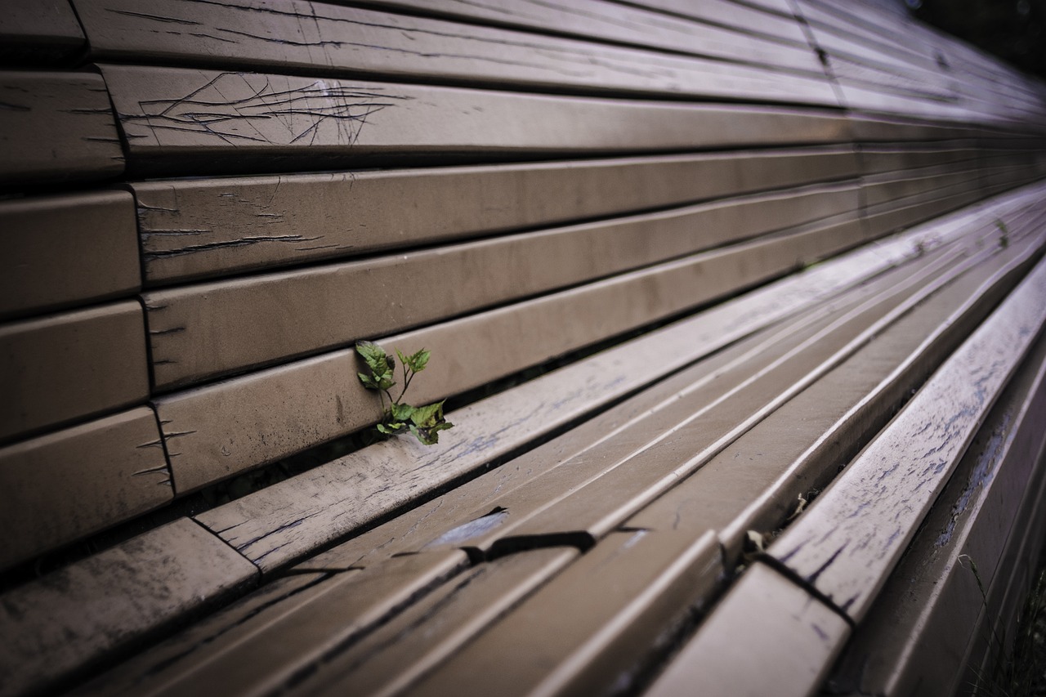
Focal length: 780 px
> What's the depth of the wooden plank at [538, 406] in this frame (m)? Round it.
About 1.03 metres
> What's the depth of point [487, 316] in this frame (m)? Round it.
About 1.02 metres
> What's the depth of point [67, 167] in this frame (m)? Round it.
About 0.68 metres
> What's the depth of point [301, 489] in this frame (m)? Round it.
About 0.80 metres
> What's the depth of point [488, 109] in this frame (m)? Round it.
About 1.06 metres
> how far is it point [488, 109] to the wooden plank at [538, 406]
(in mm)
About 409 millimetres
